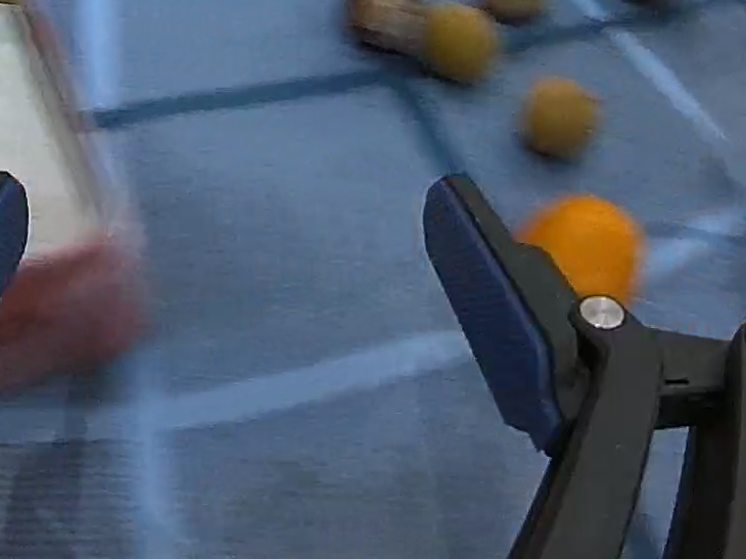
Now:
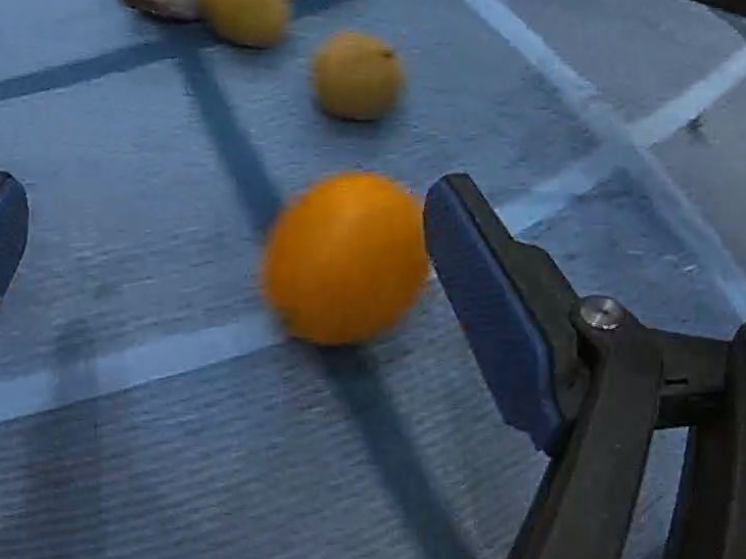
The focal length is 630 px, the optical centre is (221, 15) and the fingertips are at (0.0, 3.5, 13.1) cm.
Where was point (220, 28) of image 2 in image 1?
[436, 62]
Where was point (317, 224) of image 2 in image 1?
[554, 241]
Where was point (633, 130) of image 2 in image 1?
out of view
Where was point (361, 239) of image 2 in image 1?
[587, 257]
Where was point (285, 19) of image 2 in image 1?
[490, 61]
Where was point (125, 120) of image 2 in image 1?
[345, 139]
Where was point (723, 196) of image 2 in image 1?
out of view
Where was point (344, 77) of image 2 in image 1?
[553, 117]
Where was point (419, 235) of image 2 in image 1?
[631, 257]
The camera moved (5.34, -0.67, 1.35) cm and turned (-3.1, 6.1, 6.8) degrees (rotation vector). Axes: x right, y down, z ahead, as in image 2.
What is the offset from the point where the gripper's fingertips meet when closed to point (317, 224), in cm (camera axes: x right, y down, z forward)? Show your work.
Match in image 1: (554, 241)
Lens distortion: too large to triangulate
Estimated depth ≈ 12.4 cm
Right of the camera ≈ 2.0 cm
Down from the camera ≈ 4.3 cm
From the fingertips = (right, down, depth) - fingertips = (2.0, 4.3, 12.4) - (0.0, 3.5, 13.1) = (2.0, 0.8, -0.7) cm
Would closing now pinch that exact spot? maybe
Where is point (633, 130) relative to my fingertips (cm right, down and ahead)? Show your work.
Match in image 1: out of view, so can't triangulate
Estimated depth ≈ 16.6 cm
Right of the camera ≈ 13.0 cm
Down from the camera ≈ 3.6 cm
From the fingertips = (right, down, depth) - fingertips = (13.0, 3.6, 16.6) - (0.0, 3.5, 13.1) = (13.0, 0.1, 3.5) cm
Would closing now pinch that exact spot? no
